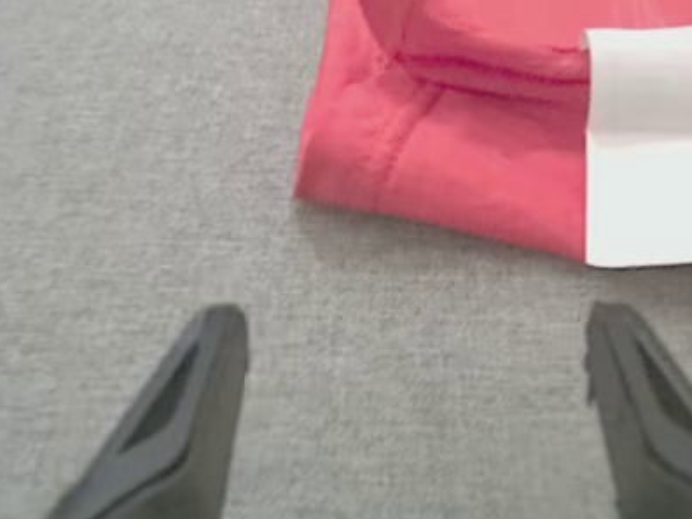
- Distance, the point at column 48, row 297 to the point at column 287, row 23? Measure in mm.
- about 112 mm
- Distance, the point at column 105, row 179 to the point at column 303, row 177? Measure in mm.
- about 46 mm
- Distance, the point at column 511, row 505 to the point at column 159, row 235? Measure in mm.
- about 88 mm
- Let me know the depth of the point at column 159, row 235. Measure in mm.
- about 176 mm
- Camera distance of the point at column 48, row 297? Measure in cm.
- about 16.4 cm
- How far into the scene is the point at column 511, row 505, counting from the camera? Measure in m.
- about 0.130 m
